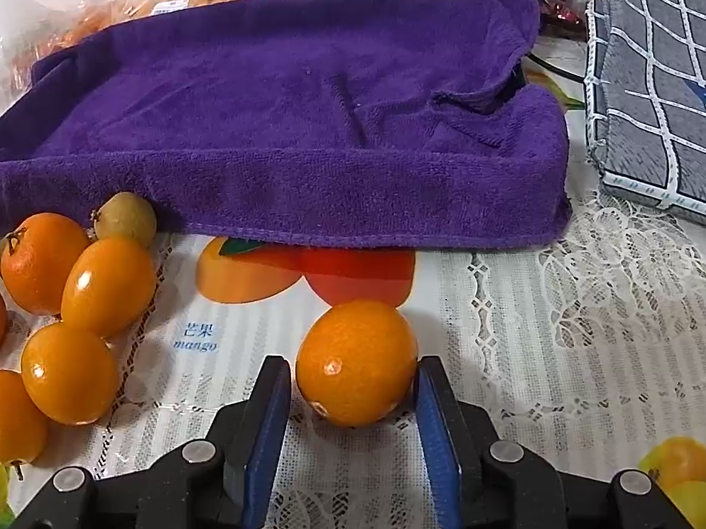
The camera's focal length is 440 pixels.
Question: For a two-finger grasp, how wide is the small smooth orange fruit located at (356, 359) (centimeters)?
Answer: From the image, the width of the small smooth orange fruit located at (356, 359) is estimated at 3.0 centimeters.

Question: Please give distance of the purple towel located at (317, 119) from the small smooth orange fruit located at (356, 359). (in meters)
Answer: The Euclidean distance from the purple towel located at (317, 119) to the small smooth orange fruit located at (356, 359) measures 0.147 meters.

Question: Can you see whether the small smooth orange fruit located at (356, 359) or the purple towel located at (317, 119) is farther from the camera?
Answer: When the small smooth orange fruit located at (356, 359) and the purple towel located at (317, 119) are compared by camera distance, the farther is the purple towel.

